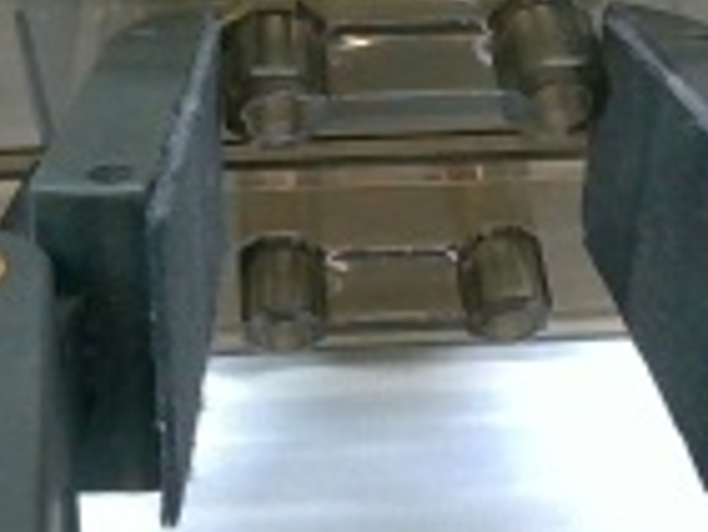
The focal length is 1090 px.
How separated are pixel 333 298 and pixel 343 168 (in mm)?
16

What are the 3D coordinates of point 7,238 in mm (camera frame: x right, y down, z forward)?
(-23, -2, 73)

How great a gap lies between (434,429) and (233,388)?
26 millimetres

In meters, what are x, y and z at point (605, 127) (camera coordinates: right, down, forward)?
(0.022, -0.013, 0.097)

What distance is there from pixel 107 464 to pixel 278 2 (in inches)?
1.56

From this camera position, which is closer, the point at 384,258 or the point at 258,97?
the point at 258,97

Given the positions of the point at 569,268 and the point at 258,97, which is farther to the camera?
the point at 569,268

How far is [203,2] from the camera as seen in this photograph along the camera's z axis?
91mm

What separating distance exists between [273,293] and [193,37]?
31mm

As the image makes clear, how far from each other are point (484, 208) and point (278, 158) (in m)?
0.02

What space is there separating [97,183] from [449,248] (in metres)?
0.05

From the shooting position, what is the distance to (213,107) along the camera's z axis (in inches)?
3.54

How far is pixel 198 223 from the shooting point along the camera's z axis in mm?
86

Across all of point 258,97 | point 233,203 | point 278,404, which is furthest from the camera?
point 278,404

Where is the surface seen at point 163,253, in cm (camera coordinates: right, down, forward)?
(-1.3, -0.1, 7.3)

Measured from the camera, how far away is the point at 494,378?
0.14m

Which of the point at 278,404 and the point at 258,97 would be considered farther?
the point at 278,404

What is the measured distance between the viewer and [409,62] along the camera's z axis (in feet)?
0.31

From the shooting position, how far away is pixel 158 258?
0.07 m

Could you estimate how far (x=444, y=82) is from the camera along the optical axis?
0.10 metres

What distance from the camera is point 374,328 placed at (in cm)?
12.8

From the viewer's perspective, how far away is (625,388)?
14.2cm

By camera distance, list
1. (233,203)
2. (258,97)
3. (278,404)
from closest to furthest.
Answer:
(258,97)
(233,203)
(278,404)
